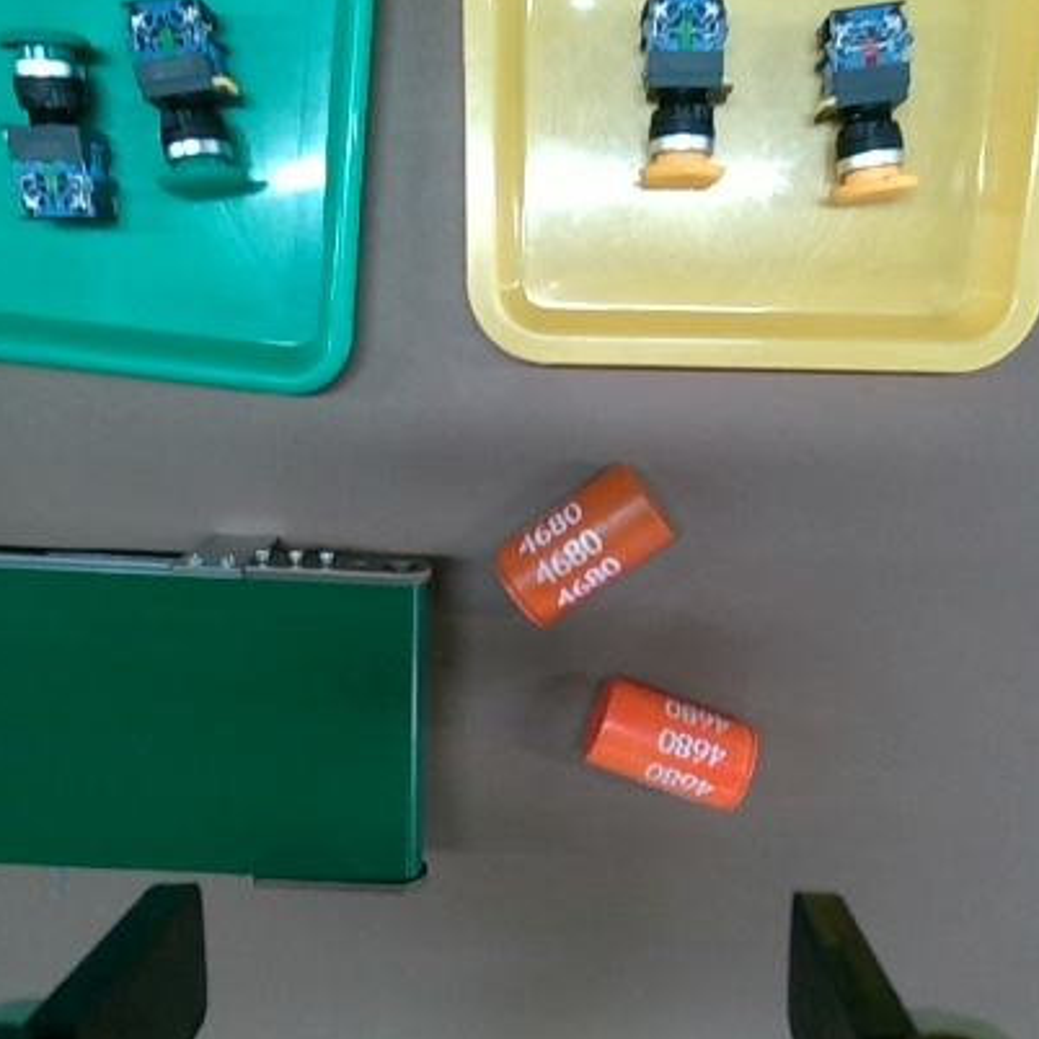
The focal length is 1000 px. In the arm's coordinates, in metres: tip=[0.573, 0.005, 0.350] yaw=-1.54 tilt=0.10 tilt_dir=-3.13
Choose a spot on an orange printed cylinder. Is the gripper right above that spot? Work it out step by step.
Orange printed cylinder: pixel (575, 549)
Spot straight below the gripper: (544, 529)
Offset right in the image ~ 0.015 m
Offset up in the image ~ -0.009 m
Image right, in the arm's axes = (cos(yaw), sin(yaw)) = (cos(-1.54), sin(-1.54)) = (0.031, -1.000)
Image up, in the arm's axes = (-sin(yaw), cos(yaw)) = (1.000, 0.031)
Move = offset right * image right + offset up * image up = 0.015 * (0.031, -1.000) + (-0.009) * (1.000, 0.031) = (-0.009, -0.015) m
Target = tip + move = (0.573, 0.005) + (-0.009, -0.015) = (0.564, -0.010) m
Length of the move = sqrt((-0.009)**2 + (-0.015)**2) = 0.017 m
Lined up (within 0.02 m)? 0.017 < 0.02, so yes
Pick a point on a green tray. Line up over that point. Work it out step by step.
Green tray: pixel (231, 290)
Spot straight below the gripper: (544, 529)
Offset right in the image ~ -0.150 m
Offset up in the image ~ 0.115 m
Image right, in the arm's axes = (cos(yaw), sin(yaw)) = (cos(-1.54), sin(-1.54)) = (0.031, -1.000)
Image up, in the arm's axes = (-sin(yaw), cos(yaw)) = (1.000, 0.031)
Move = offset right * image right + offset up * image up = -0.150 * (0.031, -1.000) + 0.115 * (1.000, 0.031) = (0.110, 0.154) m
Target = tip + move = (0.573, 0.005) + (0.110, 0.154) = (0.683, 0.159) m
Length of the move = sqrt(0.110**2 + 0.154**2) = 0.189 m
Lined up to begin with (within 0.02 m)? 0.189 >= 0.02, so no
